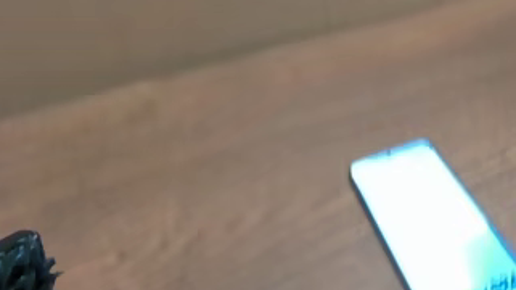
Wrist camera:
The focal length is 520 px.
In the hand cam, gripper up or down to aim squarely at the phone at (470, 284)?
down
Is the phone leftward or rightward of the gripper?
right
What is the depth value of the phone?
34 centimeters
